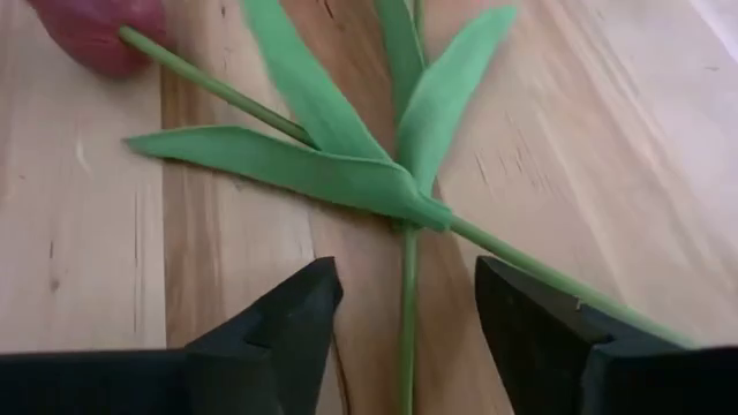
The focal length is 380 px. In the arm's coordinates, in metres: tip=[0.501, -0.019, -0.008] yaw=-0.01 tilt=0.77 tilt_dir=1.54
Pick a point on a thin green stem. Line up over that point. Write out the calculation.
Thin green stem: pixel (409, 289)
Spot straight below the gripper: (412, 272)
Offset right in the image ≈ -0.001 m
Offset up in the image ≈ -0.006 m
Image right, in the arm's axes = (cos(yaw), sin(yaw)) = (cos(-0.01), sin(-0.01)) = (1.000, -0.010)
Image up, in the arm's axes = (-sin(yaw), cos(yaw)) = (0.010, 1.000)
Move = offset right * image right + offset up * image up = -0.001 * (1.000, -0.010) + (-0.006) * (0.010, 1.000) = (-0.001, -0.006) m
Goal = tip + move = (0.501, -0.019) + (-0.001, -0.006) = (0.500, -0.025) m
Distance to move = sqrt((-0.001)^2 + (-0.006)^2) = 0.006 m
Lined up before the move (within 0.02 m)? 0.006 < 0.02, so yes
